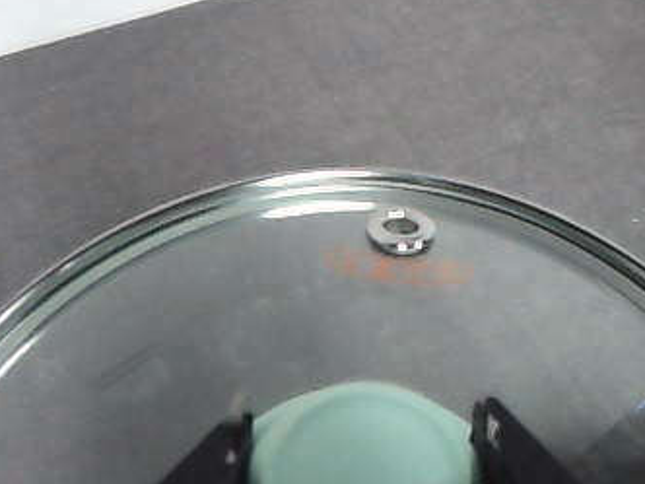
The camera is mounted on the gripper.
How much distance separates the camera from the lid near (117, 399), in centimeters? 16.1
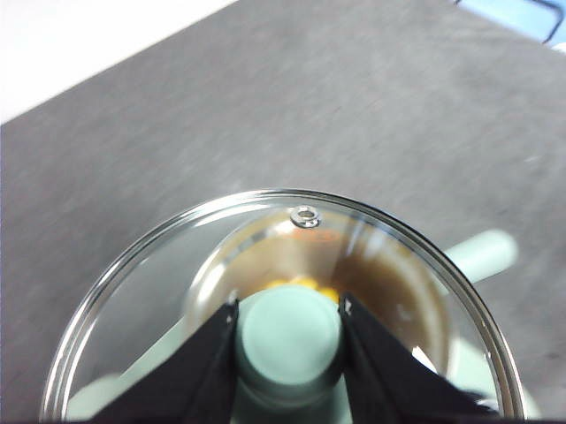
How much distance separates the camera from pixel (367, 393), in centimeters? 8.9
